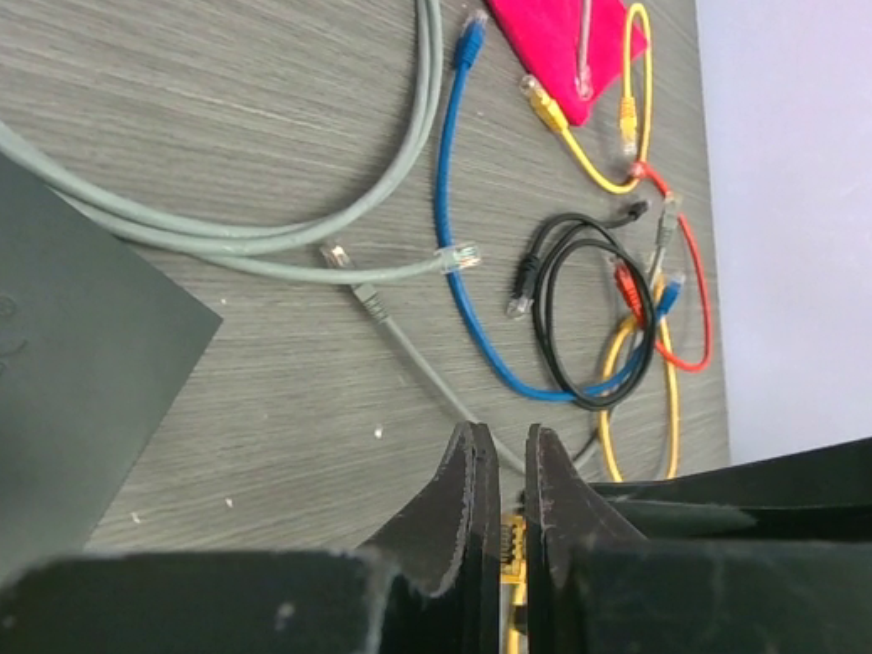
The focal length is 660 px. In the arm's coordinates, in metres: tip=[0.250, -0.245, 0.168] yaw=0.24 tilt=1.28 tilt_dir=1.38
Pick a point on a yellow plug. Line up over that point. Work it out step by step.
Yellow plug: at (546, 108)
Where the gripper would land: (164, 458)
Error right in the image ≈ 0.217 m
Error up in the image ≈ 0.238 m
Image right, in the arm's axes = (cos(yaw), sin(yaw)) = (cos(0.24), sin(0.24)) = (0.971, 0.238)
Image up, in the arm's axes = (-sin(yaw), cos(yaw)) = (-0.238, 0.971)
Move = error right × image right + error up × image up = 0.217 × (0.971, 0.238) + 0.238 × (-0.238, 0.971) = (0.154, 0.283) m
Target = tip + move = (0.250, -0.245) + (0.154, 0.283) = (0.404, 0.038) m
Distance to move = √(0.154² + 0.283²) = 0.322 m
Already lined up (within 0.02 m)? 0.322 ≥ 0.02, so no
